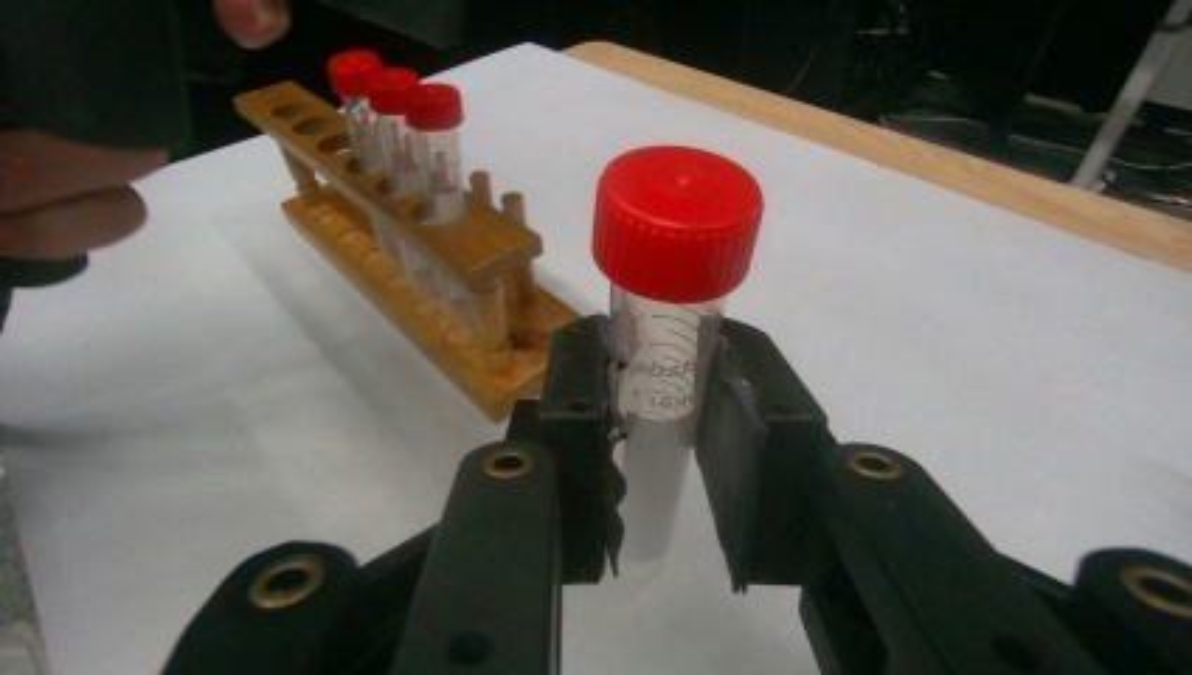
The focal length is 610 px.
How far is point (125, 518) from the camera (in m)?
0.248
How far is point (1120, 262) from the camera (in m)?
0.335
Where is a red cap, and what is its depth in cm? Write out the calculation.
Position in the image: (676, 195)
Edge pixels: (597, 213), (755, 235)
Size in the image = √((755 − 597)² + (235 − 213)²) = 160 px
True size ≈ 1.7 cm
Depth = focal length × true size ÷ size in the image = 610 × 1.7 ÷ 160 = 6.5 cm
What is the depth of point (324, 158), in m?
0.287
